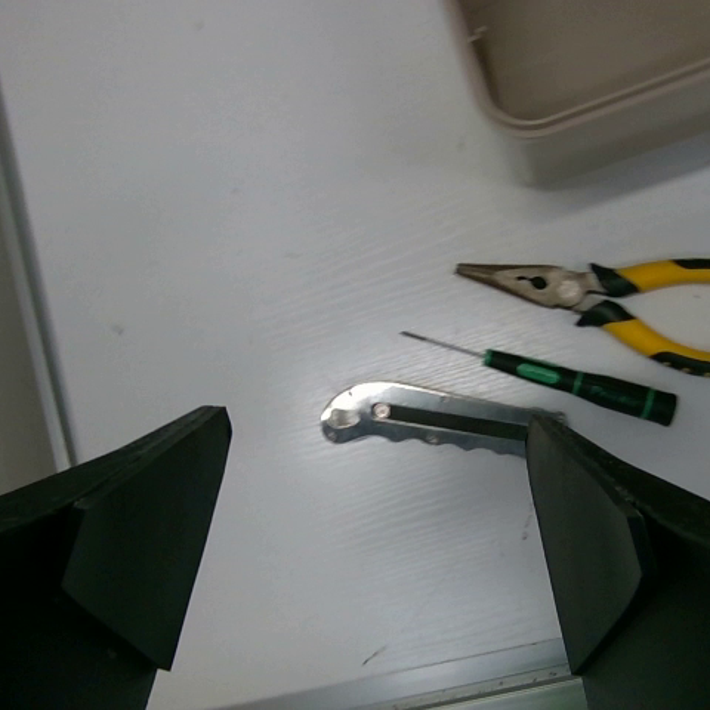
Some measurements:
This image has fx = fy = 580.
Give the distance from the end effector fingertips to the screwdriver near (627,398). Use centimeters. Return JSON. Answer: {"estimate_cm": 18.1}
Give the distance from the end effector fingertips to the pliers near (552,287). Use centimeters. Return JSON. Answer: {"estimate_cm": 18.4}
